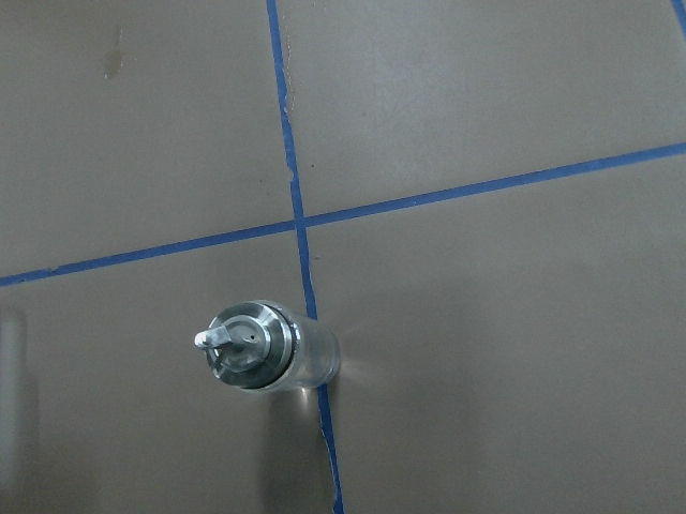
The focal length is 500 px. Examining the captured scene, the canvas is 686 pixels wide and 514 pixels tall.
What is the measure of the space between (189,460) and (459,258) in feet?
1.007

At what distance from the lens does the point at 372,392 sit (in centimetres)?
44.0

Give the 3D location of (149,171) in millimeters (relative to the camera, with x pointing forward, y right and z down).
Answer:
(521, -205, -88)

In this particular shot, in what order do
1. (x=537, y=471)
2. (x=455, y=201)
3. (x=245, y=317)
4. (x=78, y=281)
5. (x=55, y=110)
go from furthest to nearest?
(x=55, y=110) → (x=78, y=281) → (x=455, y=201) → (x=537, y=471) → (x=245, y=317)

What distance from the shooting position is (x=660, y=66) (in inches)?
18.55

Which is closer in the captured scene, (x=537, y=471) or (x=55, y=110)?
(x=537, y=471)

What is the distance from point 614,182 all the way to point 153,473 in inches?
19.58

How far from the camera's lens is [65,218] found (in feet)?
1.712

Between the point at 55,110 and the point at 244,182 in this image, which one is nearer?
the point at 244,182

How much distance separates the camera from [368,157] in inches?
19.35

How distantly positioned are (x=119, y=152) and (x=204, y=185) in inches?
4.21

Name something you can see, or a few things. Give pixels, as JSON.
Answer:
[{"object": "clear glass bottle", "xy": [267, 349]}]

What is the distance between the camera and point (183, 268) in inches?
19.34

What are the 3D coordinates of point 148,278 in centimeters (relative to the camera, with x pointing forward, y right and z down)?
(49.3, -19.5, 2.4)

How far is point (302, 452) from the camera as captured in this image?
436 millimetres

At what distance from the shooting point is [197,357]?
1.538 feet

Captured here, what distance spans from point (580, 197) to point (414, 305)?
0.597 feet

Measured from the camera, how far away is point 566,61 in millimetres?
485
